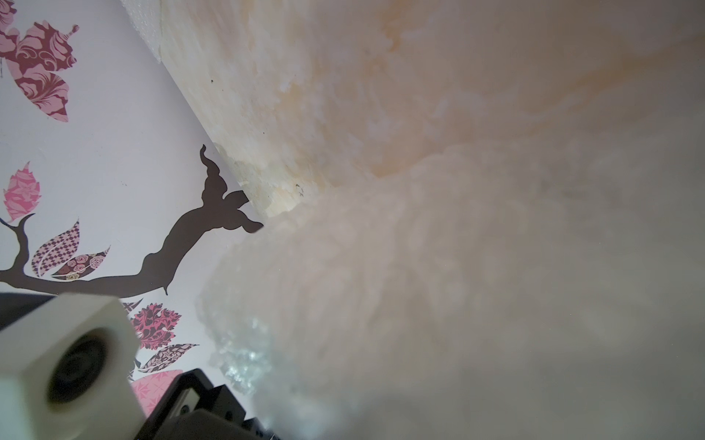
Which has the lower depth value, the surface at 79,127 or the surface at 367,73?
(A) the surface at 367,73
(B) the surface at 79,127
A
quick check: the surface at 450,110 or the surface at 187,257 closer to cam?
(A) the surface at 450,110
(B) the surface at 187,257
A
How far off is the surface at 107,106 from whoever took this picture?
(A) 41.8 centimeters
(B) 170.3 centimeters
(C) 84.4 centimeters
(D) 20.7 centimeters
A
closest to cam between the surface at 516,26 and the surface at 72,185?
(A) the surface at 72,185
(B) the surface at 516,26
B
